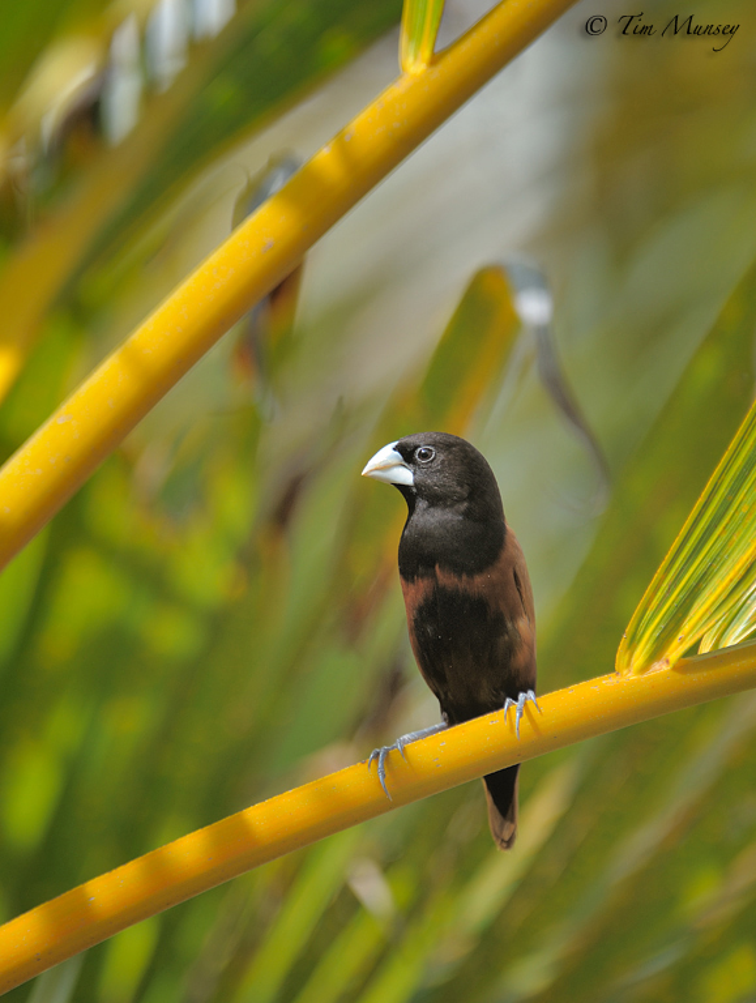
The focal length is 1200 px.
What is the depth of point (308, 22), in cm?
39.1
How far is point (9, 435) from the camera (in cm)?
42.4
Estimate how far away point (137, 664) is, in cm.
44.2
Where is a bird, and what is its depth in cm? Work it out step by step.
Pixel: (464, 597)
Endpoints: (432, 432), (507, 848)
Size in pixels = √((507 - 432)² + (848 - 432)²) = 423 px
Physical size ≈ 10.8 cm
Distance from the camera = focal length · physical size / size in pixels = 1200 · 10.8 / 423 = 30.6 cm
